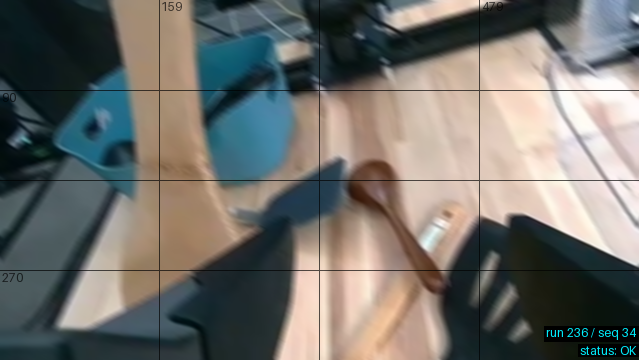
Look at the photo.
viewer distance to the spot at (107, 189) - 68.5 centimetres
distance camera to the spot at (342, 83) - 68.5 centimetres
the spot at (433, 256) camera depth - 41.3 centimetres
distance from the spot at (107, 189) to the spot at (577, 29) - 68.5 centimetres
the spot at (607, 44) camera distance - 49.8 centimetres
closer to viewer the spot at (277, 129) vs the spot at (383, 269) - the spot at (383, 269)
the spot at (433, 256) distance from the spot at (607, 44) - 35.4 centimetres
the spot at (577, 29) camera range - 50.3 centimetres
